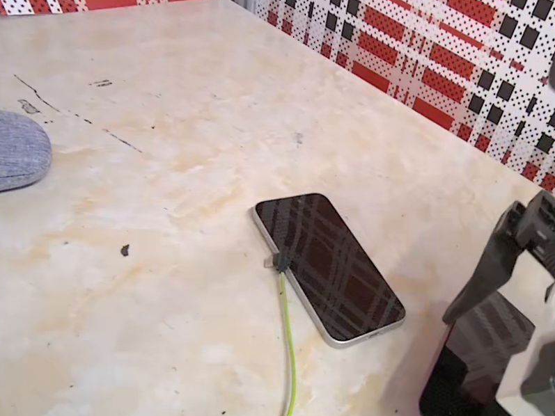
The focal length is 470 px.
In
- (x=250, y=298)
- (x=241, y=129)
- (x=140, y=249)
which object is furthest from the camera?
(x=241, y=129)

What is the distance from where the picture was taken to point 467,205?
0.488 meters

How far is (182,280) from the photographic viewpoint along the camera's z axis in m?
0.355

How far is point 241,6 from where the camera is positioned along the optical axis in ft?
2.750

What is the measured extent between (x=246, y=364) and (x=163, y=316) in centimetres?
6.3

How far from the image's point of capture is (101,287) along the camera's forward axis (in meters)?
0.341

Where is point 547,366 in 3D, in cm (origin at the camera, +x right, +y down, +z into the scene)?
(11.8, 6.5, 18.1)

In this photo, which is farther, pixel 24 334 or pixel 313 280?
pixel 313 280

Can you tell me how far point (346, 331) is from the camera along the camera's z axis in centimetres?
33.1

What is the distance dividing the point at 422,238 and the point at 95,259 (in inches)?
10.54

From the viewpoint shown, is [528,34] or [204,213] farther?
[528,34]

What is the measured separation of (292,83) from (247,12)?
0.200 meters

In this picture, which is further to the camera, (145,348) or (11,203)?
(11,203)

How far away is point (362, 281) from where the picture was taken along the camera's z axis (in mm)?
370

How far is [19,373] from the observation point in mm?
290

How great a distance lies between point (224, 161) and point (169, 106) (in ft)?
0.314

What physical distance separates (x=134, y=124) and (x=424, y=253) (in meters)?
0.292

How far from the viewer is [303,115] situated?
566 mm

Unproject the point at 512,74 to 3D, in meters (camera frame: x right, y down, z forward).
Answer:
(0.311, -0.168, 0.591)

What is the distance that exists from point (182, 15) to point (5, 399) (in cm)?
54.5

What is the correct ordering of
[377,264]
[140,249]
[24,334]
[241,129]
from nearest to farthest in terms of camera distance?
[24,334], [140,249], [377,264], [241,129]

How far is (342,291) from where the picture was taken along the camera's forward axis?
1.175 feet

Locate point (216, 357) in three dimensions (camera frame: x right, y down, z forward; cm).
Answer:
(-3.6, 9.0, 31.0)
